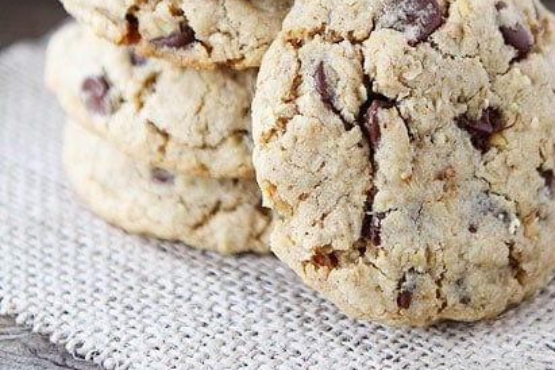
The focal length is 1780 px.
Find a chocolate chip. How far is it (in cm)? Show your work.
Position in the image: (412, 15)
Edges: (382, 12), (442, 16)
Size in pixels = √((442 - 382)² + (16 - 12)²) = 60 px
True size ≈ 1.2 cm
Distance from the camera = focal length × true size / size in pixels = 1780 × 1.2 / 60 = 35.6 cm
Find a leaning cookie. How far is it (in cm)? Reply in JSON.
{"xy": [423, 137], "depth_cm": 35.0}
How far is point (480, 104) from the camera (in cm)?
35.6
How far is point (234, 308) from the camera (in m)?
0.37
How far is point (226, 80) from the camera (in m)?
0.38
